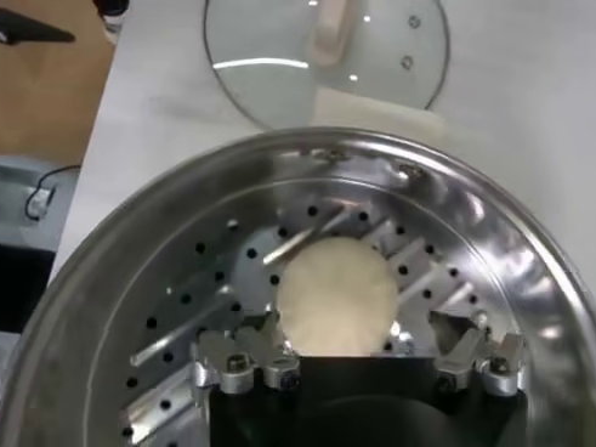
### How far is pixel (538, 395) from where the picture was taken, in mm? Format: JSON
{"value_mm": 206}

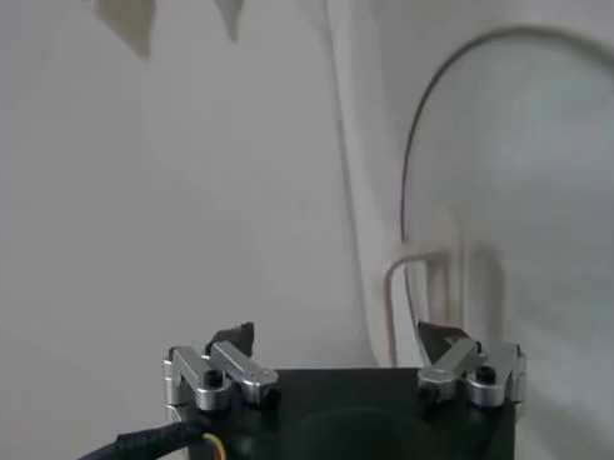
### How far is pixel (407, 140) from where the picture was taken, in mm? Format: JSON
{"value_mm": 344}

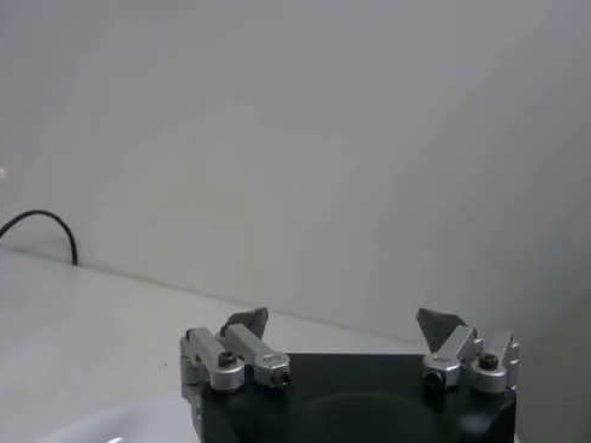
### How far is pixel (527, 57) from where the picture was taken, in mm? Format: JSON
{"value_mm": 482}

